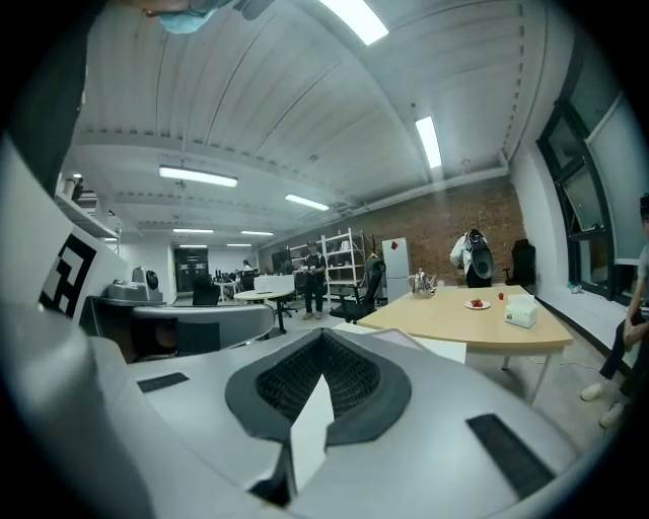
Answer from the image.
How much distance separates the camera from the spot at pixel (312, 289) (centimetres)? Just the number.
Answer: 331.0
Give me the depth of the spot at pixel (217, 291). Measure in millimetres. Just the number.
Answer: 1366
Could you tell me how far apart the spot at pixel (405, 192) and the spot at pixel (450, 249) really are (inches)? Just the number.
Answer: 63.2
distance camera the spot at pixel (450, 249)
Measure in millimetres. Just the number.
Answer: 2724
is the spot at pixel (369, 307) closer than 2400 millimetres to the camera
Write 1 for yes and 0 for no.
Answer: 1
